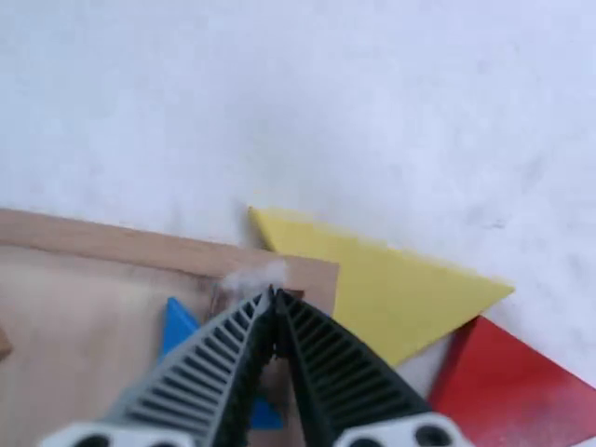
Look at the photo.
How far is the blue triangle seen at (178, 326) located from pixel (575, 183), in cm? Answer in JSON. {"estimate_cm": 17.4}
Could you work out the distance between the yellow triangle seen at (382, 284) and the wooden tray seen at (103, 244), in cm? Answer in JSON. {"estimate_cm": 9.9}
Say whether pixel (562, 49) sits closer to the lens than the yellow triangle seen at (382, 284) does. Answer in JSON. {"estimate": false}
